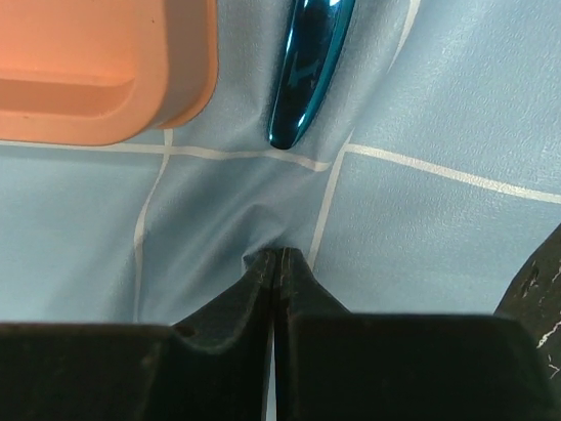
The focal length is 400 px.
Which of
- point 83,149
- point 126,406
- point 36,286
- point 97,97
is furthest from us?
point 36,286

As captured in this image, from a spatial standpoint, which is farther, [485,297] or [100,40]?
[485,297]

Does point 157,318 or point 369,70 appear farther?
point 157,318

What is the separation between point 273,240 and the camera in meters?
0.15

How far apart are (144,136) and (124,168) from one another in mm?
14

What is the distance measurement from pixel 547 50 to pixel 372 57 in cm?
5.4

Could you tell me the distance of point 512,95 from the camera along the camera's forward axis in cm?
12.3

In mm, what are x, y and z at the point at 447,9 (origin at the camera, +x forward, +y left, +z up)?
(115, -49, 59)

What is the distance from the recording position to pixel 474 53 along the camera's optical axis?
0.393ft

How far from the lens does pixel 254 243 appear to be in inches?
5.88

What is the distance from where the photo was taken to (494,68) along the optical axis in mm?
121

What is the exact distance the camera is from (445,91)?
0.12 meters

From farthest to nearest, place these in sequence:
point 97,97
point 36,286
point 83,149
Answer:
point 36,286 > point 83,149 > point 97,97

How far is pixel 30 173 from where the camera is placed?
0.475 feet

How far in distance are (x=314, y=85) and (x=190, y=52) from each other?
0.122 feet

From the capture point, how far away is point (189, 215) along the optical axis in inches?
5.75

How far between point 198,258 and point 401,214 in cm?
7.7

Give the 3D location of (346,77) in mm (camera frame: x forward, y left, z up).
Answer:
(123, -20, 41)

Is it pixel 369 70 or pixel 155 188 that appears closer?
pixel 369 70

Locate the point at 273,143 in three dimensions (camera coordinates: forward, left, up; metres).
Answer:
(0.131, 0.002, 0.022)

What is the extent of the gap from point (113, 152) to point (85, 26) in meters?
0.04

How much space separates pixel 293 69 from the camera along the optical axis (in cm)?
12.0

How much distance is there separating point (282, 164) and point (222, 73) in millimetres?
35
